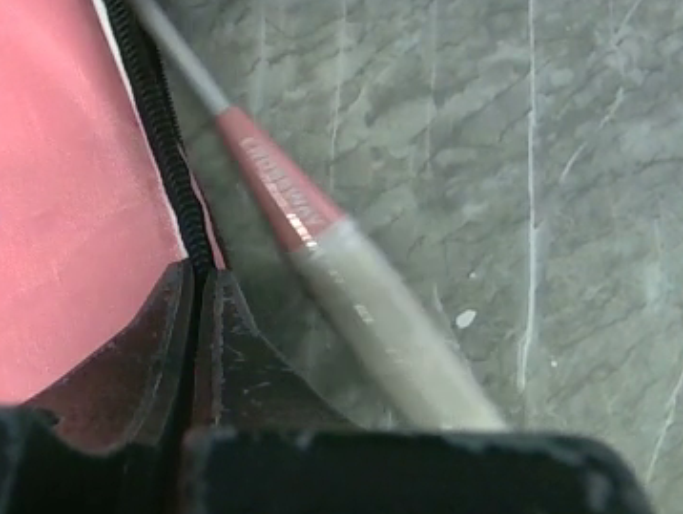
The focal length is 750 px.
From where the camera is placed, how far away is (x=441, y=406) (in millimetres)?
241

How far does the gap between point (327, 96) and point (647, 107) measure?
130 mm

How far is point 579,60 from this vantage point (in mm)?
291

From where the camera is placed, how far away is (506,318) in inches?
10.97

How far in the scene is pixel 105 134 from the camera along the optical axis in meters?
0.220

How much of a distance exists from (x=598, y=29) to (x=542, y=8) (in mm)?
24

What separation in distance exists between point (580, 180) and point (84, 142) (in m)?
0.181

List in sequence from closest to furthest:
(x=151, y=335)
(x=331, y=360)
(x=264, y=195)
1. (x=151, y=335)
2. (x=264, y=195)
3. (x=331, y=360)

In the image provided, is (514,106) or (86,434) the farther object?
(514,106)

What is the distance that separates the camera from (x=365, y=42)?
262 mm

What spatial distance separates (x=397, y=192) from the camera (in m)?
0.265

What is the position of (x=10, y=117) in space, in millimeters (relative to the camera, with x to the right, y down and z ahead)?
(-101, -42, 214)

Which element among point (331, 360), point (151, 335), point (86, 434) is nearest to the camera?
point (86, 434)

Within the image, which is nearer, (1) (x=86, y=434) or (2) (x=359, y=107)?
(1) (x=86, y=434)

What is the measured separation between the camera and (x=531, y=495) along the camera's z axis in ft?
0.114

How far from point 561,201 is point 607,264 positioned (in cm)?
2.9

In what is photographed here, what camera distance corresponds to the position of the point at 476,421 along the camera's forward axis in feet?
0.800

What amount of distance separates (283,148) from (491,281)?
89mm

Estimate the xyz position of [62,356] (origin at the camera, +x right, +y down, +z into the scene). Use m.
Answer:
(-0.083, 0.030, 0.217)

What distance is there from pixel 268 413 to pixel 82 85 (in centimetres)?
16.8

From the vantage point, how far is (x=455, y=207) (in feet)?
0.894

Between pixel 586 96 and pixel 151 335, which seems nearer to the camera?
pixel 151 335

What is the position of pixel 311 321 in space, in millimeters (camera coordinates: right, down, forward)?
(-10, 21, 254)
